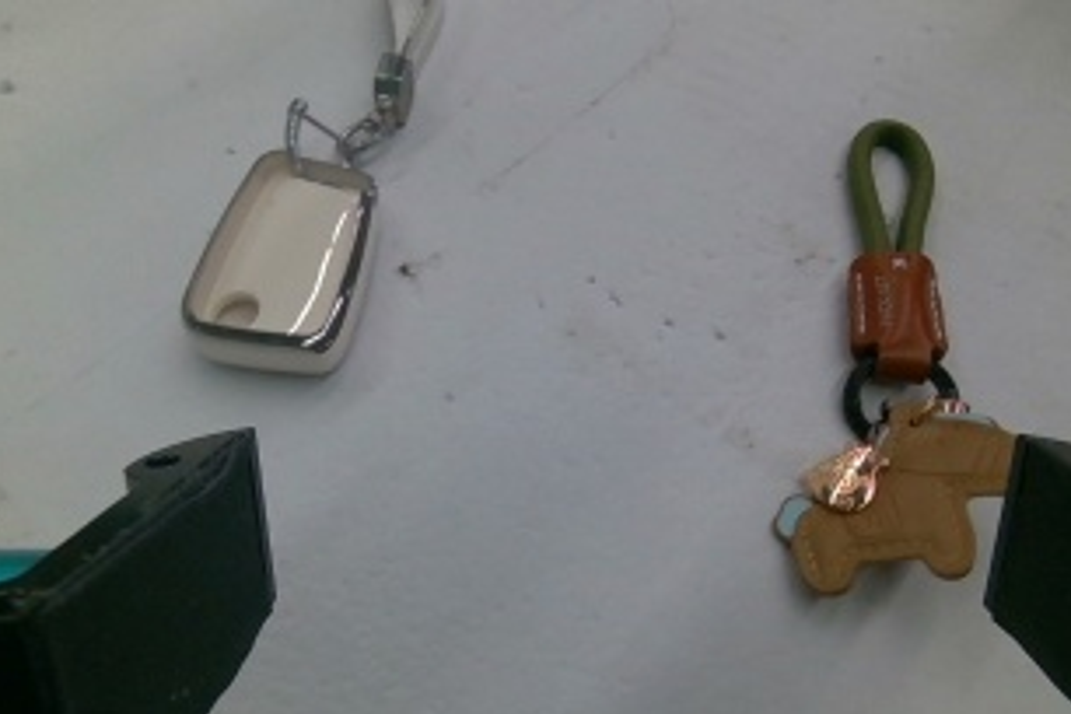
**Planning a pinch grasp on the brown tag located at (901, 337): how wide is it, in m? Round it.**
0.02 metres

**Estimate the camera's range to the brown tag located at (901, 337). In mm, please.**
193 millimetres

